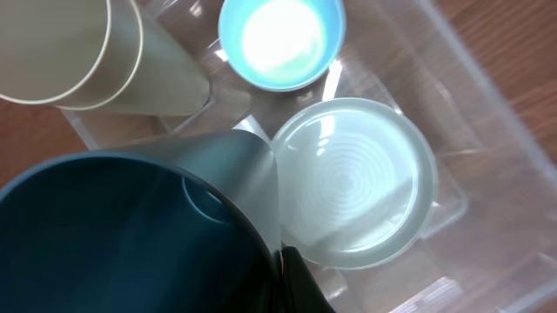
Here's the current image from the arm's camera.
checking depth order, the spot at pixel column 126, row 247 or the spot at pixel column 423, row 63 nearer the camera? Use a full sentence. Weighing the spot at pixel column 126, row 247 against the spot at pixel column 423, row 63 for camera distance, the nearer is the spot at pixel column 126, row 247.
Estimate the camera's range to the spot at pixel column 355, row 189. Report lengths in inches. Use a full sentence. The spot at pixel column 355, row 189 has a depth from the camera of 12.8 inches.
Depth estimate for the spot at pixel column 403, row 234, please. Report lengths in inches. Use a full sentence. The spot at pixel column 403, row 234 is at a depth of 12.3 inches.
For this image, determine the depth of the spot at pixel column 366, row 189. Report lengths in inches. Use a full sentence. From the viewpoint of this photo, the spot at pixel column 366, row 189 is 12.8 inches away.
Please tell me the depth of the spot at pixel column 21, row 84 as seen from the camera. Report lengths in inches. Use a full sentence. The spot at pixel column 21, row 84 is at a depth of 6.4 inches.
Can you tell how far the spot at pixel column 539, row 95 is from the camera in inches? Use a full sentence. The distance from the camera to the spot at pixel column 539, row 95 comes out to 12.5 inches.
